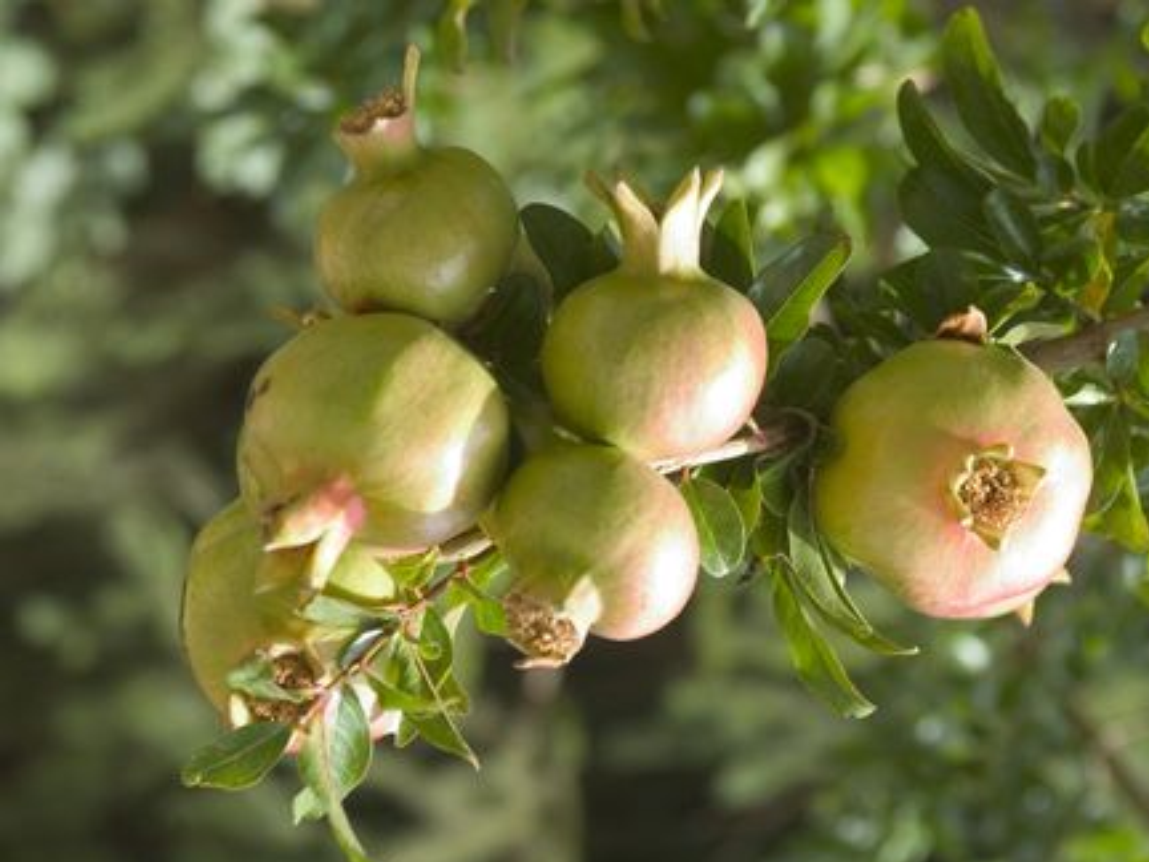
The unripe green pomegranate at <655, 339> has a depth from the camera of 76 cm.
From the cluster of pomegranates at <621, 408> to the unripe green pomegranate at <655, 339> it is 2 cm.
Along the camera's viewing axis, the pomegranate crown at <666, 230> is 78 cm out.
Seen from the camera, the point at <703, 403> lies at a depth of 76 cm.
